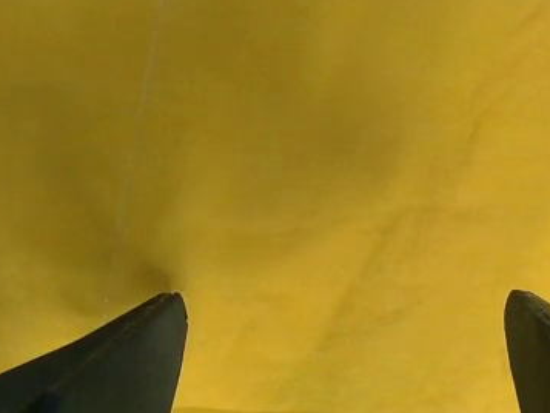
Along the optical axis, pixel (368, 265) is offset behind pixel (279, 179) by 1 in.
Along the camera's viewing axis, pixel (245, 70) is 5 in out.
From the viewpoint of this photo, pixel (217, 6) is 5 in away.
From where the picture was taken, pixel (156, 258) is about 6 in away.
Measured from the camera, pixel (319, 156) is 6 in away.
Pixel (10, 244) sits 5 in from the camera.
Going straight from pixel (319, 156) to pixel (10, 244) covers 3 in.
